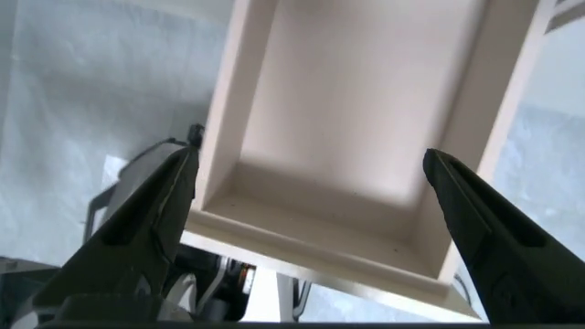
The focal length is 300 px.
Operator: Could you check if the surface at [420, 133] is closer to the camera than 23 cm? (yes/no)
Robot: No
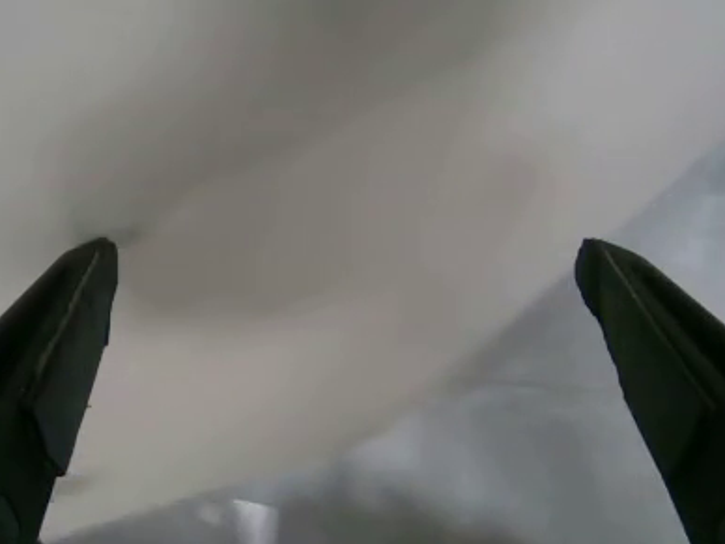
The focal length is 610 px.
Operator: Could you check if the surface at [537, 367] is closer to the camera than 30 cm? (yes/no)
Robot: No
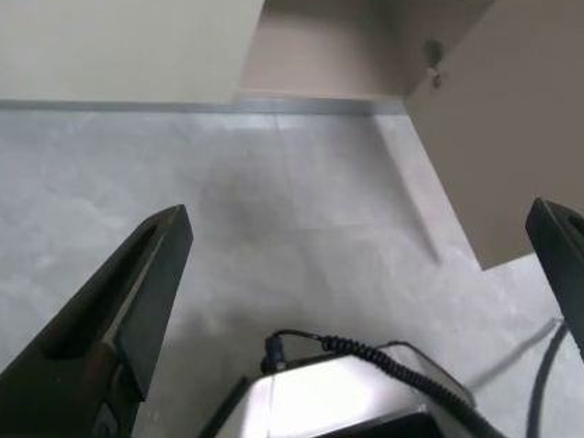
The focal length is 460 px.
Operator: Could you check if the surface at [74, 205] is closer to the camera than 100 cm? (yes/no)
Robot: Yes
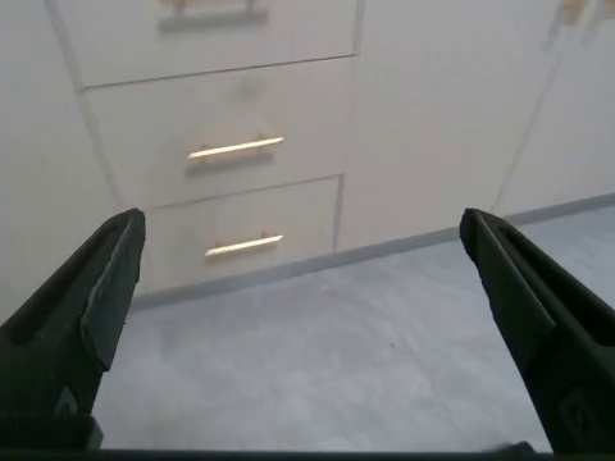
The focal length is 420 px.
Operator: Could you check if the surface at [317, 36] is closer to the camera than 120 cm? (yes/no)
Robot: Yes
